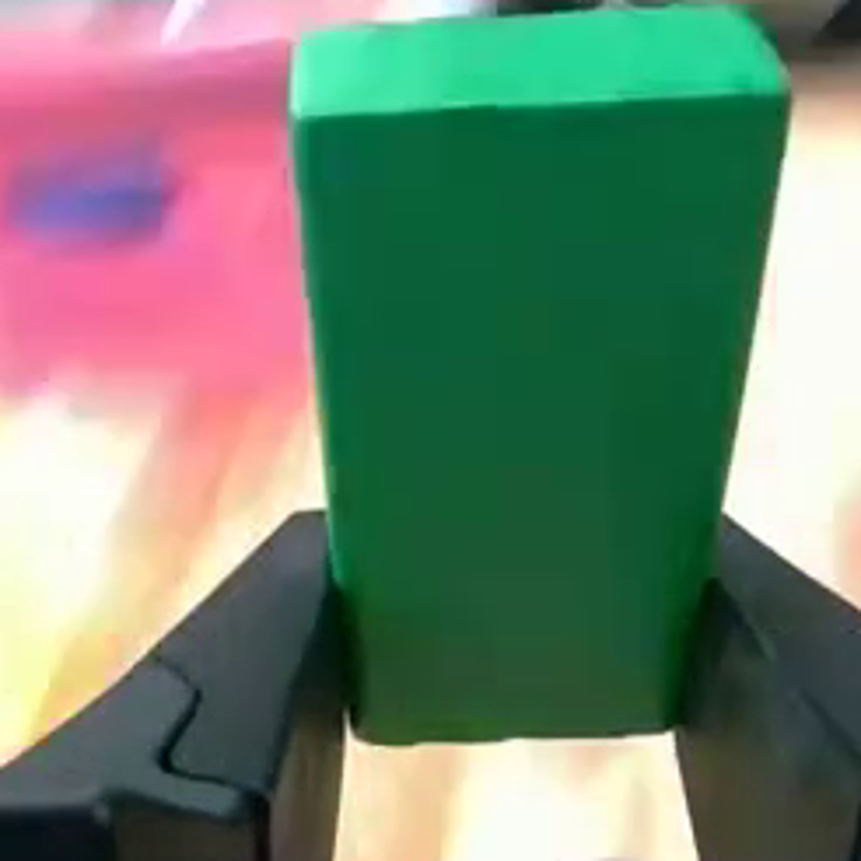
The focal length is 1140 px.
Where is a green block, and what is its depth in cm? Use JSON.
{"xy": [537, 155], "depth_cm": 6.8}
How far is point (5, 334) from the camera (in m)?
0.401
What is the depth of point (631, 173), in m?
0.069
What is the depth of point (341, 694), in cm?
9.6
